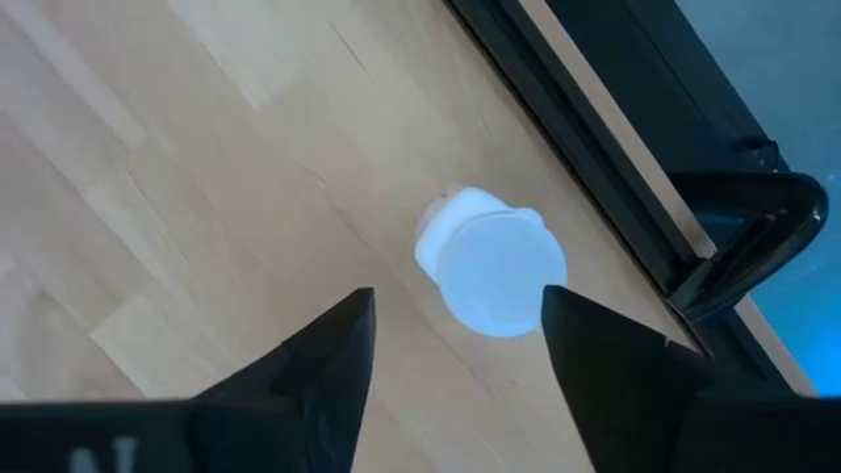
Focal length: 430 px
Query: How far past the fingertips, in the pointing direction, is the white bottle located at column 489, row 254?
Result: About 2.1 centimetres along the axis.
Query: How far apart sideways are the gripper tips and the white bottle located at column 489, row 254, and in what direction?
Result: 1.0 centimetres to the right to line up with the white bottle located at column 489, row 254.
